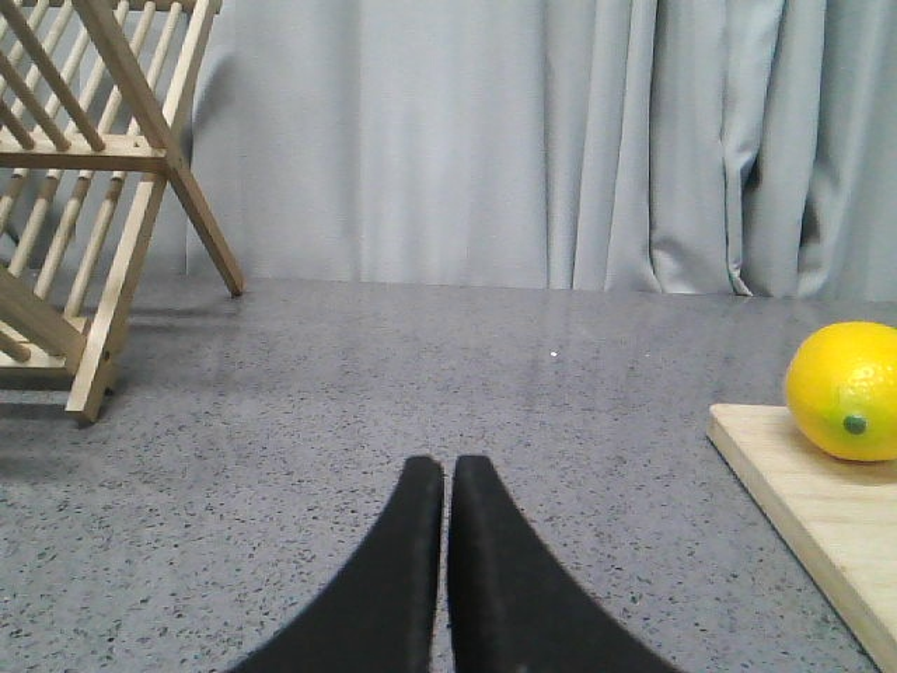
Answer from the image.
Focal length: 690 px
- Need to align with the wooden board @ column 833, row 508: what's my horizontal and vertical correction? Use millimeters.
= right: 166; down: 113
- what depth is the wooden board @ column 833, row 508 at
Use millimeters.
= 298
